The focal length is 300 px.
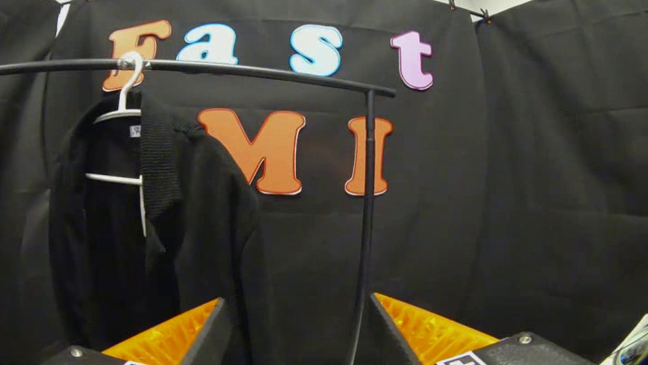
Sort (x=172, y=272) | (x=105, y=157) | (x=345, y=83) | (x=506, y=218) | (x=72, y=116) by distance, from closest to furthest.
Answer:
(x=172, y=272), (x=105, y=157), (x=345, y=83), (x=72, y=116), (x=506, y=218)

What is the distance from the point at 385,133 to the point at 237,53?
658mm

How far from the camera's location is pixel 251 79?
0.954 meters

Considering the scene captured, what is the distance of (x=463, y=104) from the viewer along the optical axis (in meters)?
1.145

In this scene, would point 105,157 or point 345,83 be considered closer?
point 105,157

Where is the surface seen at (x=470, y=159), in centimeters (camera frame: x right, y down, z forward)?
(65.1, -10.4, 115.9)

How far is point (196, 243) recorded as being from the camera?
269mm

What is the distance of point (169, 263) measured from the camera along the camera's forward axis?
269 mm

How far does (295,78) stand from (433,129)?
0.849 m

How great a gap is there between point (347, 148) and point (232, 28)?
2.262ft

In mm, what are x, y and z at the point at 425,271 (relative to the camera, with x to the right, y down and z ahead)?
(443, 438, 1145)

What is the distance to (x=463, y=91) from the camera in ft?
3.755

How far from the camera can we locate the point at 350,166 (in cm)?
104.5

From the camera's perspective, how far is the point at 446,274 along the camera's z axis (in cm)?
116.7

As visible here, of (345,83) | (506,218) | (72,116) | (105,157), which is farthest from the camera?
(506,218)

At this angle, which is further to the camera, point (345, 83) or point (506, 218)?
point (506, 218)

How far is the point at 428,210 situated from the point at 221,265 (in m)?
1.006

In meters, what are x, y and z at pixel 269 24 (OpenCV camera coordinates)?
(-0.199, -0.699, 0.957)

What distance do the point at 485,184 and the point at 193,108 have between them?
126.4cm

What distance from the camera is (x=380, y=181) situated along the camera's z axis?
42.54 inches

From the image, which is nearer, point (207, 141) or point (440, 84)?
point (207, 141)

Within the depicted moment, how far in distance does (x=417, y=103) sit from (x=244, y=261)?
41.19 inches

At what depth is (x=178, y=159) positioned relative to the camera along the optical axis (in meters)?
0.273
